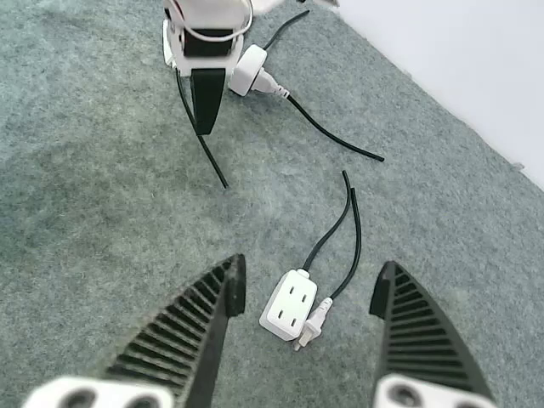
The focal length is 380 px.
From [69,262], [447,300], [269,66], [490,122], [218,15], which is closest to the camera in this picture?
[218,15]

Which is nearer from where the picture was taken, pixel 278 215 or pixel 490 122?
pixel 278 215

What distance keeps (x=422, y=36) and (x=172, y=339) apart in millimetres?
493

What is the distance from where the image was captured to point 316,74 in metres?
0.447

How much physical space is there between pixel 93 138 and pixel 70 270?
111mm

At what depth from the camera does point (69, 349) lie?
0.248 meters

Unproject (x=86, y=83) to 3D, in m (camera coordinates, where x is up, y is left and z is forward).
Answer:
(0.105, 0.168, 0.333)

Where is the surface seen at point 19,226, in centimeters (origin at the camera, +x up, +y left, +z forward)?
(-1.5, 18.1, 26.7)

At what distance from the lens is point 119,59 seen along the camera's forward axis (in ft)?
1.168

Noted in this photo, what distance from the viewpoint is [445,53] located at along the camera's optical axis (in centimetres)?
47.1

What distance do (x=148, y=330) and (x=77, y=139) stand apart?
267mm

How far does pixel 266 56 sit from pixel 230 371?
32.5cm

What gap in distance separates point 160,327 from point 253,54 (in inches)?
13.44

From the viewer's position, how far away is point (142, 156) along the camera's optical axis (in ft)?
1.058

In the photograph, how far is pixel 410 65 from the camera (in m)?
0.503

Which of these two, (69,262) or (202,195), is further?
(202,195)

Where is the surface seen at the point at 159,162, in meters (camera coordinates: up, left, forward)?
(0.036, 0.103, 0.326)

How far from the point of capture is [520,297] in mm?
416

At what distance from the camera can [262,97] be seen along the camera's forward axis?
0.401 m

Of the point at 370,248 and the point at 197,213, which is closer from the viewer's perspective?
the point at 197,213

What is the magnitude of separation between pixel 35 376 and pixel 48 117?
19.3 cm

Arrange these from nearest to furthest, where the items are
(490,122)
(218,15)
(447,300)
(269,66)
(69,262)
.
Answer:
(218,15) < (69,262) < (447,300) < (269,66) < (490,122)

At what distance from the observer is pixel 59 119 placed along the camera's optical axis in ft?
1.018
